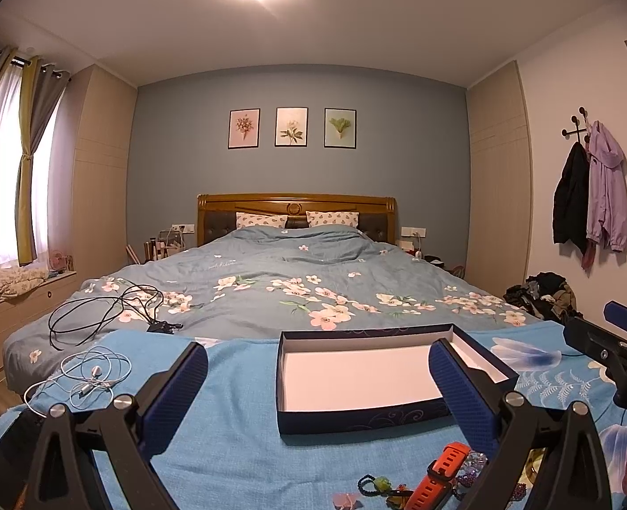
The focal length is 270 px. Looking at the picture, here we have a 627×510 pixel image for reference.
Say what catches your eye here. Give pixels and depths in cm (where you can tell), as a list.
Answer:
- orange watch (436, 480)
- blue cloth (235, 422): 23.8 cm

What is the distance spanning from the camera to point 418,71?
7.078 ft

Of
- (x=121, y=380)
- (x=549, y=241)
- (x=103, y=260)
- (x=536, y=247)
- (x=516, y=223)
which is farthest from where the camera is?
(x=103, y=260)

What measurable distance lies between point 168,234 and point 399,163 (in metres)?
2.343

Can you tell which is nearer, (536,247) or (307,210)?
(536,247)

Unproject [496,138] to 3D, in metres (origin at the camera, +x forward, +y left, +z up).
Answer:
(1.907, -1.657, 1.082)

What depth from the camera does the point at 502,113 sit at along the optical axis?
1.750m

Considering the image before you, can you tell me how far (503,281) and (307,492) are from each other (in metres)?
2.407

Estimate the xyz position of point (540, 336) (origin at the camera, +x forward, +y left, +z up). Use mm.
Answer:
(400, -469, -162)

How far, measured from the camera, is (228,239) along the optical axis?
1970mm

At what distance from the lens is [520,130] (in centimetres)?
156.0

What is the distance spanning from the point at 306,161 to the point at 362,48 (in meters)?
1.225

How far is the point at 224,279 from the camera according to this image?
1.007 m

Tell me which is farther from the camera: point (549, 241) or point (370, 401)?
point (549, 241)

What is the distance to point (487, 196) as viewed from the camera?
85.34 inches

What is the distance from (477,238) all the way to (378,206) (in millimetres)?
1075

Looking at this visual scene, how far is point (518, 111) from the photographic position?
153.4cm

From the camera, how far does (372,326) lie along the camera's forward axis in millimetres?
653
